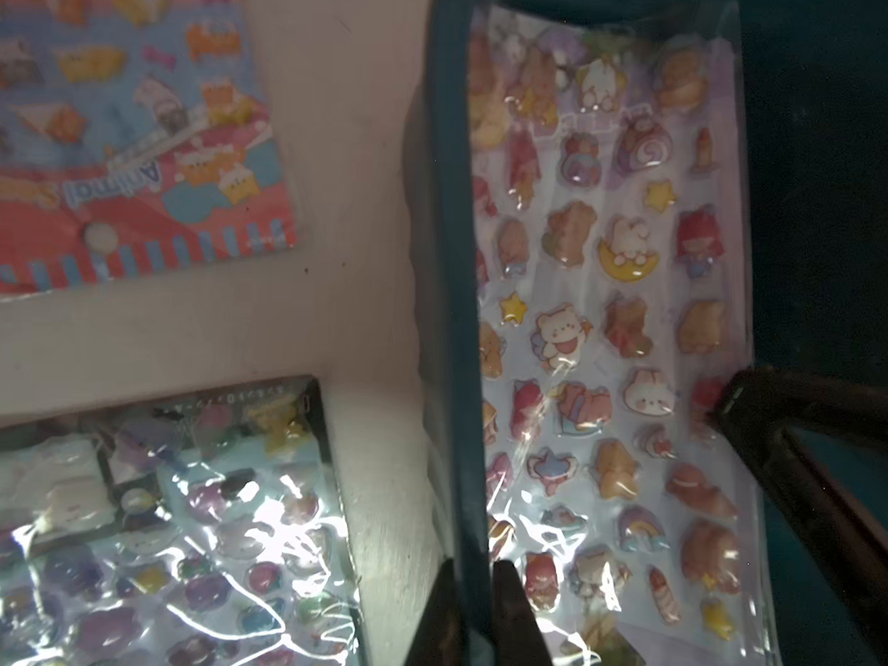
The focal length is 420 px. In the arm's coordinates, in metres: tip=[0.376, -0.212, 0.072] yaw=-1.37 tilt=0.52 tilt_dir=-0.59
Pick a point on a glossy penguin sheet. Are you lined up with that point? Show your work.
Glossy penguin sheet: pixel (141, 532)
Going straight down, the gripper lands at: (413, 486)
Error right in the image ≈ -0.079 m
Error up in the image ≈ -0.001 m
Image right, in the arm's axes = (cos(yaw), sin(yaw)) = (cos(-1.37), sin(-1.37)) = (0.199, -0.980)
Image up, in the arm's axes = (-sin(yaw), cos(yaw)) = (0.980, 0.199)
Move = error right × image right + error up × image up = -0.079 × (0.199, -0.980) + (-0.001) × (0.980, 0.199) = (-0.017, 0.077) m
Target = tip + move = (0.376, -0.212) + (-0.017, 0.077) = (0.359, -0.135) m
Length of the move = √((-0.017)² + 0.077²) = 0.079 m
Lined up (within 0.02 m)? 0.079 ≥ 0.02, so no
